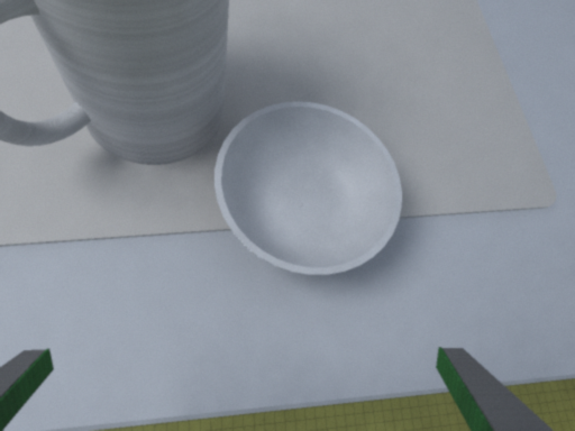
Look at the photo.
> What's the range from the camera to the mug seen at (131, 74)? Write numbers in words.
fourteen centimetres
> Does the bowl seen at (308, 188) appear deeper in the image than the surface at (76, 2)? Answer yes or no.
yes
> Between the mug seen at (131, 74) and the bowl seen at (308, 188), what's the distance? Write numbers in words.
ten centimetres
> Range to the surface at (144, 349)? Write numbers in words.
seventeen centimetres
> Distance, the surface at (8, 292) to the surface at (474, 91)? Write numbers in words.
twenty-eight centimetres
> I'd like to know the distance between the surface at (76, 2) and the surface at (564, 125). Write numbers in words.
twenty-nine centimetres
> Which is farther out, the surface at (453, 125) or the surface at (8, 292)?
the surface at (453, 125)
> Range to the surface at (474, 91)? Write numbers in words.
twenty-six centimetres
